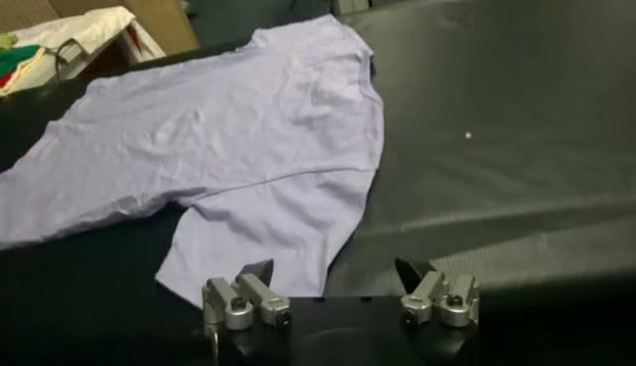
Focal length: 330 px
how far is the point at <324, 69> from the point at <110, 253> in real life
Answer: 15.1in.
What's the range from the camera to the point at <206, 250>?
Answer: 12.3in.
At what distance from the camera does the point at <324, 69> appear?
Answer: 20.3in.
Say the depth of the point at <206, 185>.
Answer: 14.6in.
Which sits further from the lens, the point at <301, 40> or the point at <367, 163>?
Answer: The point at <301, 40>.
